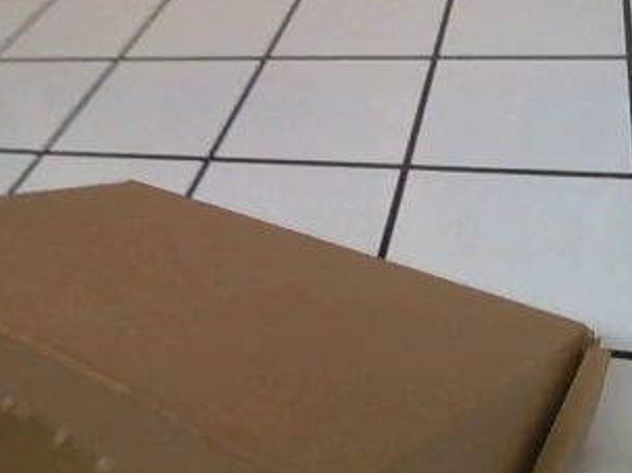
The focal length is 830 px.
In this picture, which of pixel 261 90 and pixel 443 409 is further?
pixel 261 90

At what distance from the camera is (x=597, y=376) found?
27.5 centimetres

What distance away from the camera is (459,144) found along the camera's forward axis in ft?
1.298

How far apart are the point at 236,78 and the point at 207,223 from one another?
167 millimetres

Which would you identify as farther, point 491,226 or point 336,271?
point 491,226

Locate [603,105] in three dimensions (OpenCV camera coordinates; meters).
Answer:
(0.138, -0.064, 0.405)

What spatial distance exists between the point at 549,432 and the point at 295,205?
0.535 ft

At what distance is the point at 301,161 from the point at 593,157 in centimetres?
13.3

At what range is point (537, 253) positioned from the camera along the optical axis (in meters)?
0.335

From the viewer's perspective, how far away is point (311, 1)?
53.6 cm

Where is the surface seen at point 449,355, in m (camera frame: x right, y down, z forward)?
(0.037, 0.033, 0.235)

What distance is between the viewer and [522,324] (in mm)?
278

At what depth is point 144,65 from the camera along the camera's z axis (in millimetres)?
501

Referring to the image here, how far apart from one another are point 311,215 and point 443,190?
0.059m

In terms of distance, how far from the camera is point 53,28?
0.565 meters

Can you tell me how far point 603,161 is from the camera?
0.372 m

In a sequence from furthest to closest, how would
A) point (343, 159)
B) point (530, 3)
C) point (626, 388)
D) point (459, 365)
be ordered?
point (530, 3) → point (343, 159) → point (626, 388) → point (459, 365)

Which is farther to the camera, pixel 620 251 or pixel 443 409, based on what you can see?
pixel 620 251

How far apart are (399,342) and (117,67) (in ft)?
1.096

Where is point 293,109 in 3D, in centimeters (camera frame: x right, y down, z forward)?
(-1.3, -6.9, 44.0)

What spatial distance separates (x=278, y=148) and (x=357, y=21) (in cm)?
13.4

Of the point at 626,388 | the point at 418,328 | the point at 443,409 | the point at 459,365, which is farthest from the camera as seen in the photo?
the point at 626,388

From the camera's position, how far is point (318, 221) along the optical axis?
36.7 cm
